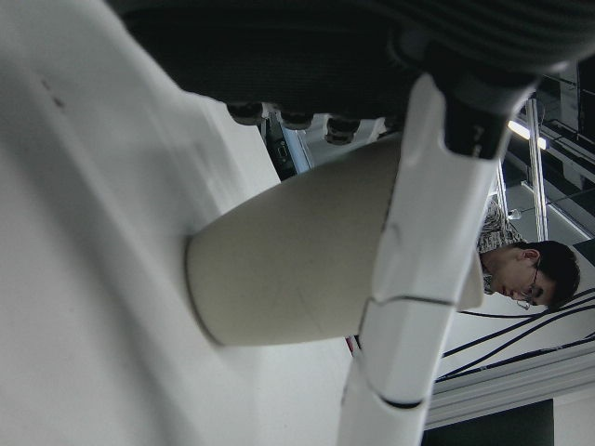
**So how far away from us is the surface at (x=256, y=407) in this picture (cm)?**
Looks like 20.0 centimeters.

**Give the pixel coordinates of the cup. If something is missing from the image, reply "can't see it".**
(x=297, y=252)

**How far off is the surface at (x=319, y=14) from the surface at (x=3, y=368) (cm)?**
Looks like 8.8 centimeters.

